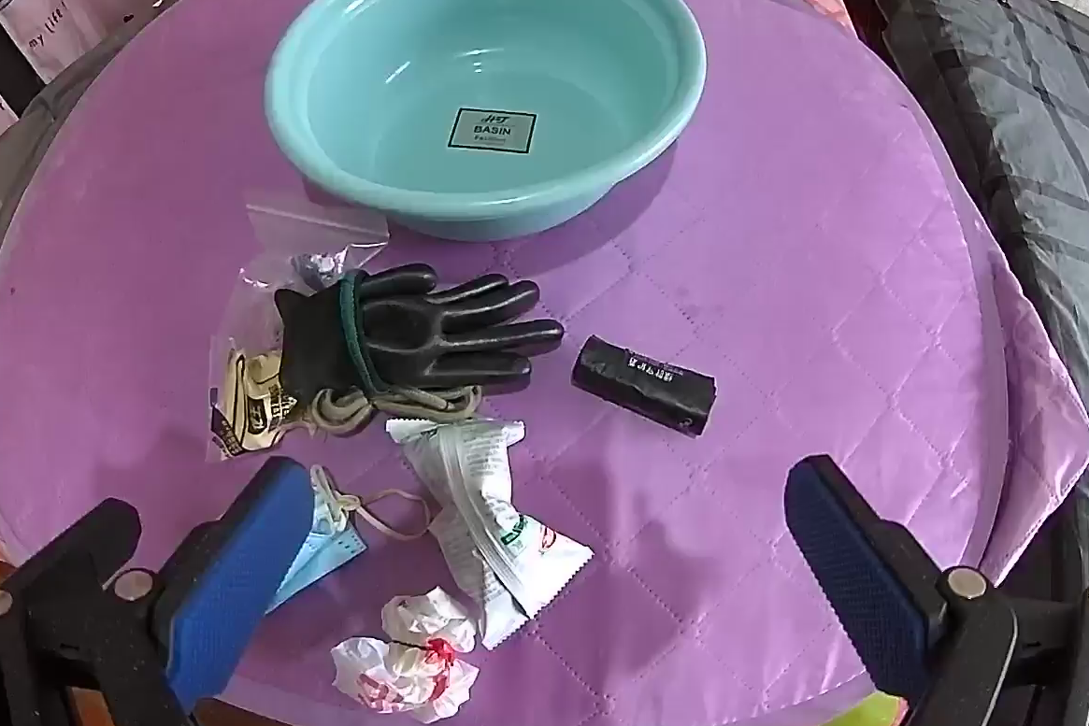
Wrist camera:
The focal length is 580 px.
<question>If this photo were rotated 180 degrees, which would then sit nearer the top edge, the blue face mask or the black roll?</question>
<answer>the blue face mask</answer>
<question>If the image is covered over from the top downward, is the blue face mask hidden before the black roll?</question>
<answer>no</answer>
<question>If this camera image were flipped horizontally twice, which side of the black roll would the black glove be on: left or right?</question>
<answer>left</answer>
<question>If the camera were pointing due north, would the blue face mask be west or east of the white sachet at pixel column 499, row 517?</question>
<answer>west</answer>
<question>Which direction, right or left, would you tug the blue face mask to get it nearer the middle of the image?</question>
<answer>right</answer>
